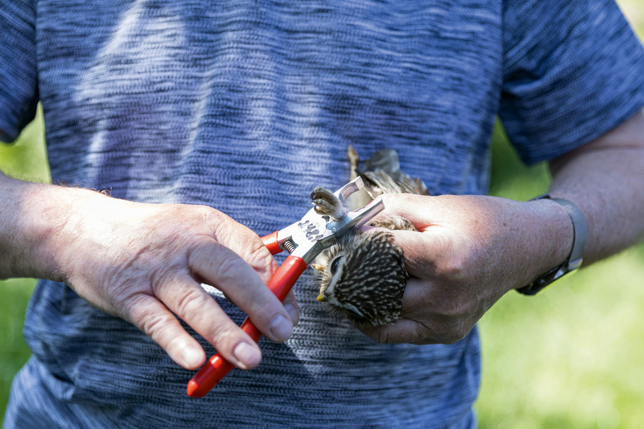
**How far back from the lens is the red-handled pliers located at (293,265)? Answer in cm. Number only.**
49.1

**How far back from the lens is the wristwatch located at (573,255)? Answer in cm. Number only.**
59.0

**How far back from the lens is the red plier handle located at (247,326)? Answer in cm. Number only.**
47.5

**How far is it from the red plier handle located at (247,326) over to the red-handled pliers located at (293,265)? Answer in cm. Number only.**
4.7

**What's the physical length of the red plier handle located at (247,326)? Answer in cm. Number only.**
10.1

